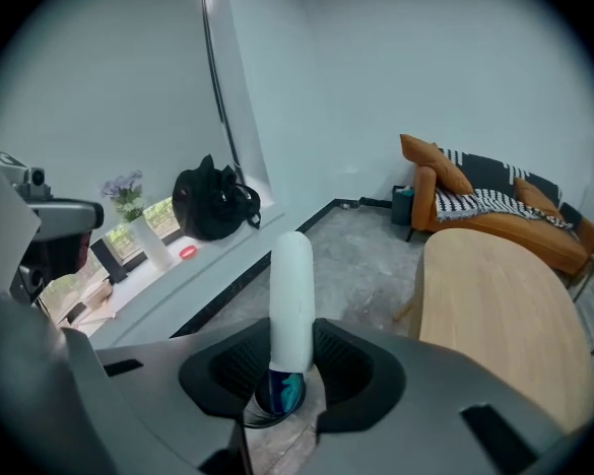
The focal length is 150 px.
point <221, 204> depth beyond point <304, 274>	49 cm
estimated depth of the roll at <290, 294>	10 cm
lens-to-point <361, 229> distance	124 cm
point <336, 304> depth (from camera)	70 cm
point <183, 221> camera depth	60 cm
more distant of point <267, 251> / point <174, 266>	point <267, 251>
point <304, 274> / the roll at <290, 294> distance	2 cm
